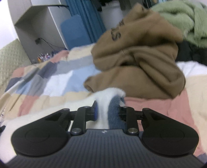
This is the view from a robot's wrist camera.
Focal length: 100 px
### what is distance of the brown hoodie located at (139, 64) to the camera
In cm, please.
It's 26.7 cm away.

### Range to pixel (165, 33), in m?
About 0.231 m from the camera.

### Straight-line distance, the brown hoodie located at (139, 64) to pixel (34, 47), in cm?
About 159.7 cm, straight-line.

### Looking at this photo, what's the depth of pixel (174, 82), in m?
Depth: 0.175 m.

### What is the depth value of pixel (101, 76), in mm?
It's 278 mm away.

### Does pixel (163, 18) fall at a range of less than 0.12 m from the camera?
No

